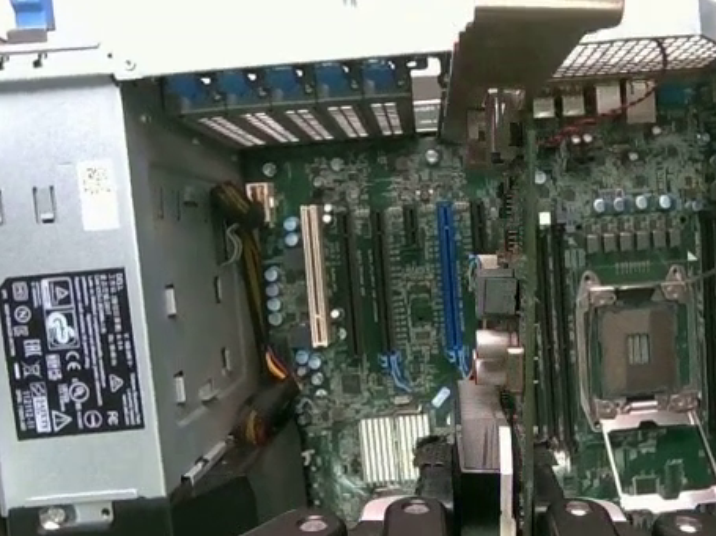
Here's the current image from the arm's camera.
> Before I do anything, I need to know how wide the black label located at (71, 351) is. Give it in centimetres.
5.0 centimetres.
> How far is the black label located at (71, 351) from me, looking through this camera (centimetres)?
24.1 centimetres.
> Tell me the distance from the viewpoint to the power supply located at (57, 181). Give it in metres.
0.236 metres.
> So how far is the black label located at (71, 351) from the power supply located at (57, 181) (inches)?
2.6 inches.
